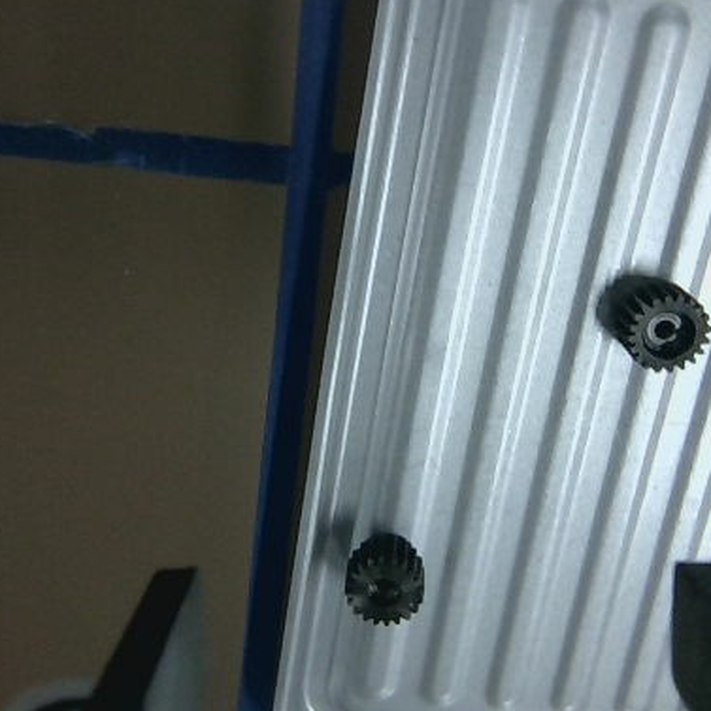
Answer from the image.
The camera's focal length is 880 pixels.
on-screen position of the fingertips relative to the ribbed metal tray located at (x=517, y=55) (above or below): Below.
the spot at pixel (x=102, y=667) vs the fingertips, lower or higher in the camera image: Lower.
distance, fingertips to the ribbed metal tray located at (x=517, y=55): 126 mm.
